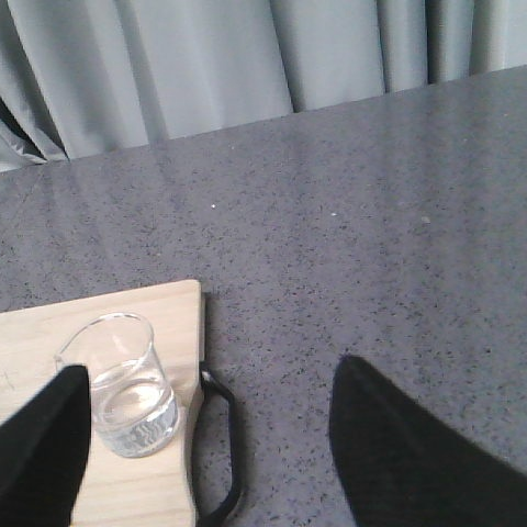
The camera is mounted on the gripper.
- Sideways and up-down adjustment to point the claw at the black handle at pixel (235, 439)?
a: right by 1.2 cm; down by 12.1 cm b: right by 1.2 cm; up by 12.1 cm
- a
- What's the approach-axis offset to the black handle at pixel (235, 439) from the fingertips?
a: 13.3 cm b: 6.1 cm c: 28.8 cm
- a
